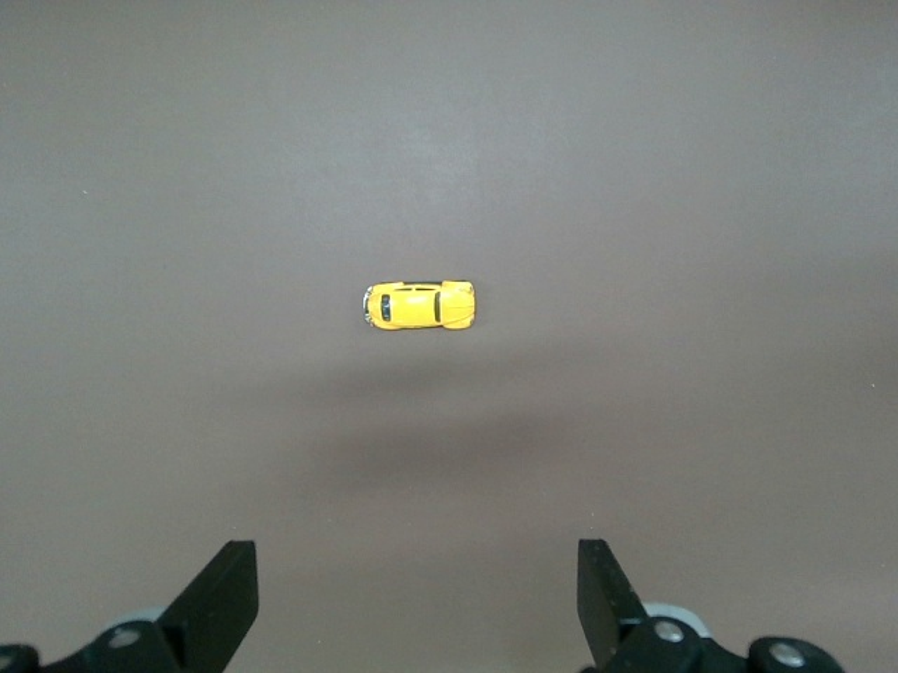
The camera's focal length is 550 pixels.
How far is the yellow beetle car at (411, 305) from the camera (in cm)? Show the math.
Real span: about 10.9 cm
Edges: (363, 306), (474, 304)
Span in the image = sqrt((474 - 363)^2 + (306 - 304)^2) = 111 px
Depth = focal length * real span / span in the image = 550 * 10.9 / 111 = 54.0 cm
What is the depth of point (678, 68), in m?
0.53
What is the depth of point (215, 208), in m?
0.53
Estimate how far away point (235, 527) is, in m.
0.59
